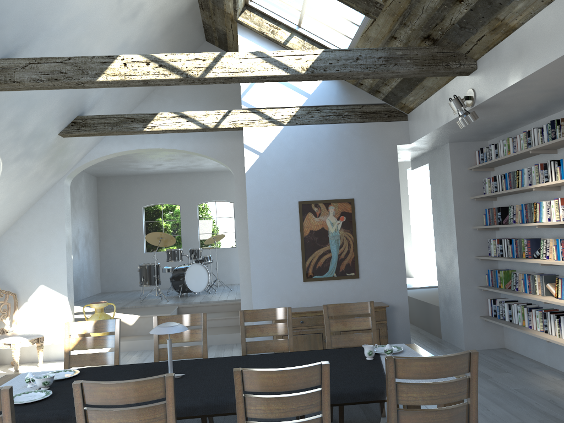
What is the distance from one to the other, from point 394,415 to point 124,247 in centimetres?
1104

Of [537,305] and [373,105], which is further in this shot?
[373,105]

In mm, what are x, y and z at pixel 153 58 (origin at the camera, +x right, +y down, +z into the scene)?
(-1146, -1368, 4373)

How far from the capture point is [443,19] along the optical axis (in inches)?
167

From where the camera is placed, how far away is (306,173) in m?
6.41

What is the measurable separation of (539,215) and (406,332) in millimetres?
2227

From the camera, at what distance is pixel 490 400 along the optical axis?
454 centimetres

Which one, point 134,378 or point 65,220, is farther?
point 65,220

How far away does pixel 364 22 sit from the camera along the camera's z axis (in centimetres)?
538

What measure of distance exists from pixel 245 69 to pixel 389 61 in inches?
52.8

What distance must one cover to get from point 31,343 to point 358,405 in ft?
18.4

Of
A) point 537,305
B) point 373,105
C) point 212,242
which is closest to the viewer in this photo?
point 537,305

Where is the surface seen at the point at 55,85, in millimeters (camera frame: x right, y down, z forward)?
(-2030, -1132, 4374)

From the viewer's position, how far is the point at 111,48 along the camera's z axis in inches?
221

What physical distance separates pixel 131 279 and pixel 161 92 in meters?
6.32

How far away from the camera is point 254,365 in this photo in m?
3.39

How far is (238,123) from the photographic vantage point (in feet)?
21.0

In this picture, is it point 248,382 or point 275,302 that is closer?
point 248,382

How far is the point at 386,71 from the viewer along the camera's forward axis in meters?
4.53

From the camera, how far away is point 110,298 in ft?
35.1

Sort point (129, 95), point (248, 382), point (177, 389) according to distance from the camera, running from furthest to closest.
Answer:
point (129, 95) → point (177, 389) → point (248, 382)

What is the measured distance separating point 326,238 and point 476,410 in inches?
157

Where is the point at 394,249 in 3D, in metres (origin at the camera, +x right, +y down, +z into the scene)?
(1.48, 0.50, 6.43)
